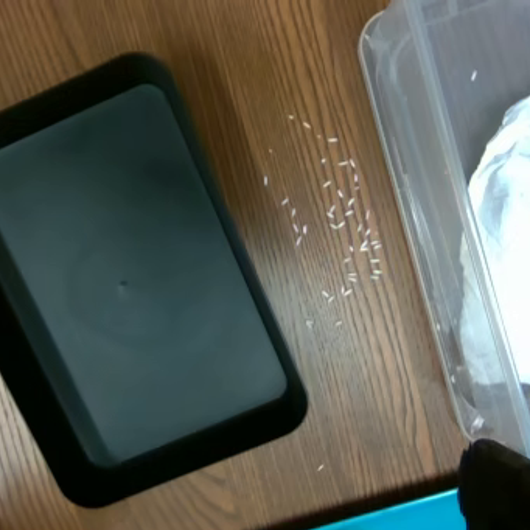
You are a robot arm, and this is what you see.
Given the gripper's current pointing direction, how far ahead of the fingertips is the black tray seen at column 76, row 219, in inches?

10.9

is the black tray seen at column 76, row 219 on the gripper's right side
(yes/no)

No

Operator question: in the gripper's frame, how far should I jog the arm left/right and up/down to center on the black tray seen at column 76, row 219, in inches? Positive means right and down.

[-4.1, 1.9]

